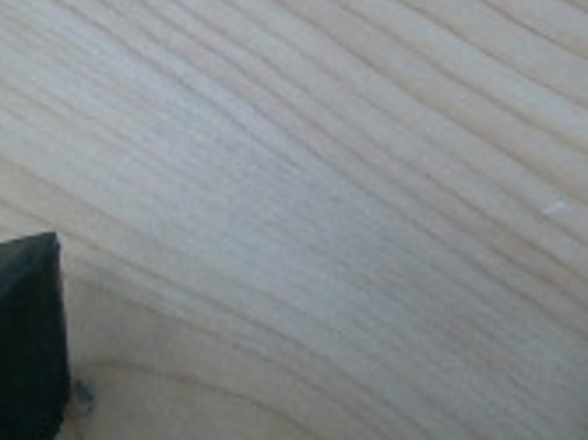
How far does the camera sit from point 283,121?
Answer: 123 millimeters
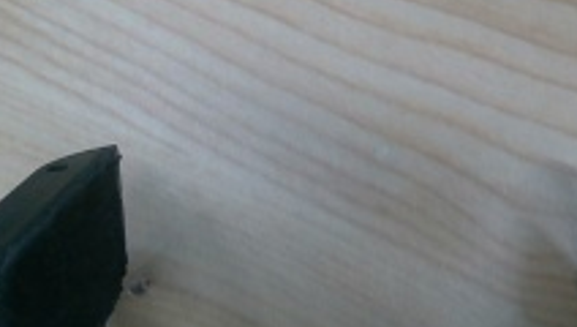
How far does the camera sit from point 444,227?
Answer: 108 millimeters
